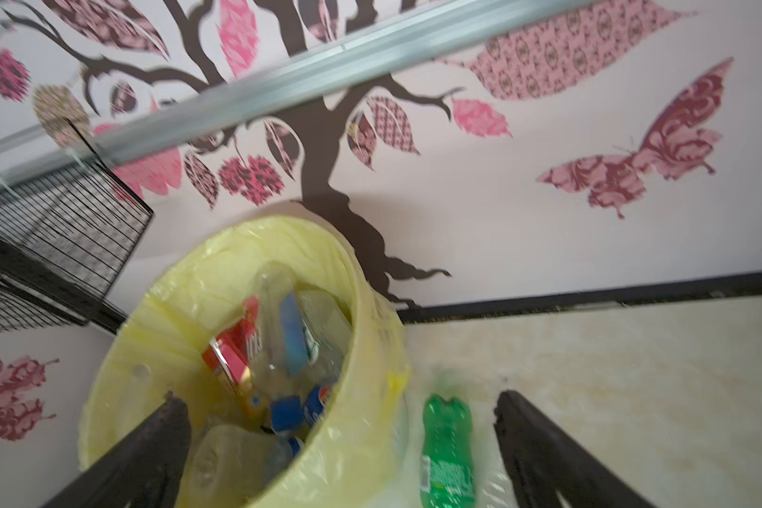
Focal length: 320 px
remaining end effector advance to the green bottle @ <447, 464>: 14.6 centimeters
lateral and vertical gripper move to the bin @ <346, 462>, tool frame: right by 0.5 centimeters, down by 12.9 centimeters
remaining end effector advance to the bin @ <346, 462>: 5.7 centimeters
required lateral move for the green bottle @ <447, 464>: right
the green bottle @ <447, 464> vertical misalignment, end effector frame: down by 29.7 centimeters
